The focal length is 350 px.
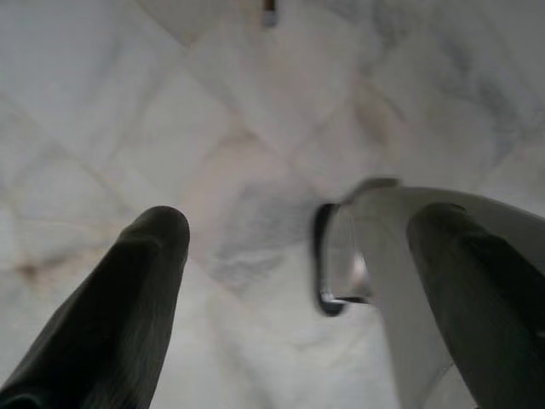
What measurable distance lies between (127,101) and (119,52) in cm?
8.7

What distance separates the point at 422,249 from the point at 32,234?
0.708 meters

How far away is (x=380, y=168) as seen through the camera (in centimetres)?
60.5

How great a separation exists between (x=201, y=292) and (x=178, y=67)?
15.64 inches

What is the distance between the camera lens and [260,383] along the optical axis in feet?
2.044

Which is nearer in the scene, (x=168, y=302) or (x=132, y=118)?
(x=168, y=302)

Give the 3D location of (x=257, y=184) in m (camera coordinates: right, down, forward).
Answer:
(-0.029, -0.032, 0.608)

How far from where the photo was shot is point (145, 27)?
0.603 meters

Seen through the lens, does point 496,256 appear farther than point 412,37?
No

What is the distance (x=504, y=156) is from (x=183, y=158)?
565mm

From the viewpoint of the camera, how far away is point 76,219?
2.024 feet

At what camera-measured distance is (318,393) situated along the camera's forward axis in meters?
0.622

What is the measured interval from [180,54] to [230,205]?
276 mm

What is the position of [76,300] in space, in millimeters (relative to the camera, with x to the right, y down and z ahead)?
(-34, 17, 60)

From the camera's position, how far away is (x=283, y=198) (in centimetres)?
60.8

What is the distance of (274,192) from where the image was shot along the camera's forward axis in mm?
608

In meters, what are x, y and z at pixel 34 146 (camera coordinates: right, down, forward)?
(-0.426, -0.101, 0.615)

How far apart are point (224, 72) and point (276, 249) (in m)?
0.320

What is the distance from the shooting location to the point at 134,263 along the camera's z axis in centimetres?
6.8

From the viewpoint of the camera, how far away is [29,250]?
620mm

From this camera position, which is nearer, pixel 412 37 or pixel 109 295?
pixel 109 295
